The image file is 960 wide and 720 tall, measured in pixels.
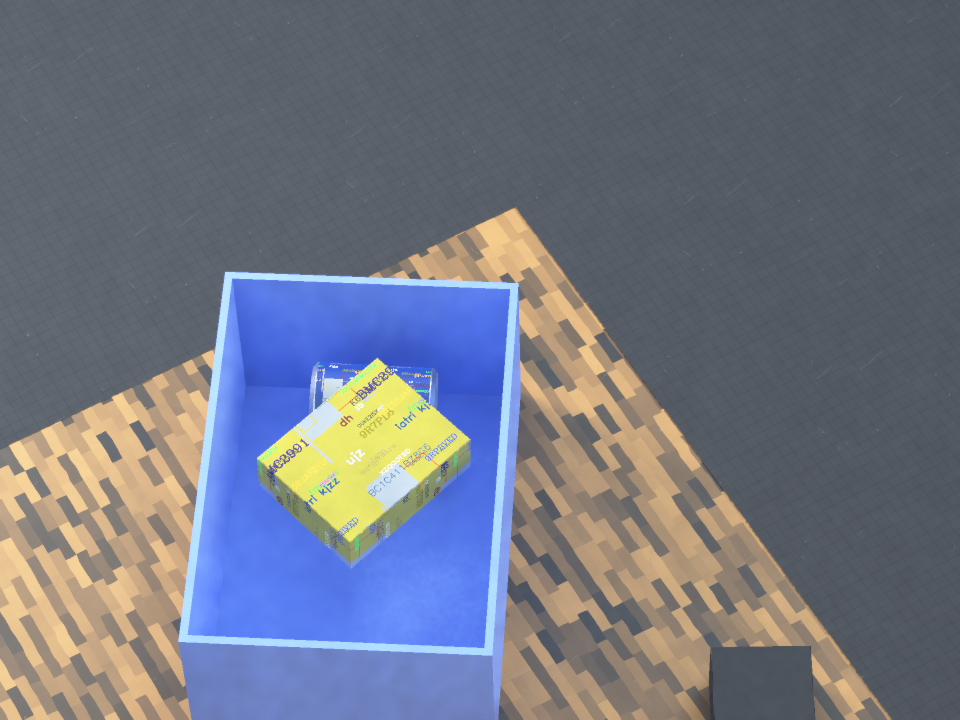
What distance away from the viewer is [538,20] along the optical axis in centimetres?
471.2

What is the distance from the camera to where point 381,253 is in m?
4.505

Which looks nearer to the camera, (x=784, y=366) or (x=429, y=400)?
(x=429, y=400)

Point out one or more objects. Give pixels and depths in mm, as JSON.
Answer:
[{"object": "box", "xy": [364, 462], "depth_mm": 3159}]

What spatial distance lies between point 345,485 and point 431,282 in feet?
0.735

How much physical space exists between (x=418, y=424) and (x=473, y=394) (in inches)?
8.92

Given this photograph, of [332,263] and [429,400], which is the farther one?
[332,263]

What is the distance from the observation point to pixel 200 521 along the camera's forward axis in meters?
3.129

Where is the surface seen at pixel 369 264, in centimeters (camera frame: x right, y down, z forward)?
(-13.4, -11.6, 449.6)

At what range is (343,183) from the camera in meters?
4.568

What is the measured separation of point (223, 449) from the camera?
326.1cm

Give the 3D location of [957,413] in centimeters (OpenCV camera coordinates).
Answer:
(56.1, 6.3, 435.3)

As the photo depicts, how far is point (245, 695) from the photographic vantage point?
3.128 metres

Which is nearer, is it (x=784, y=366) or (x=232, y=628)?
(x=232, y=628)

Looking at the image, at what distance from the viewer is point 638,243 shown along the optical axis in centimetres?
450.6

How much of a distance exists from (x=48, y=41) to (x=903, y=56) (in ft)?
3.552

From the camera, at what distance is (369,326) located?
332.2cm

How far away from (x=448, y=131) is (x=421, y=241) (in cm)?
17.3
